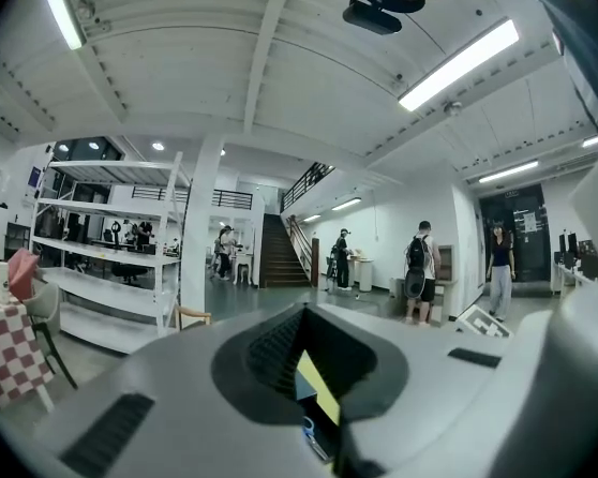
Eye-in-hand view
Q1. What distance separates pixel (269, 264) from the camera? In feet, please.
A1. 13.7

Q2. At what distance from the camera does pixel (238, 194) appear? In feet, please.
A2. 19.7

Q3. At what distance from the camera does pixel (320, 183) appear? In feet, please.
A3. 13.1

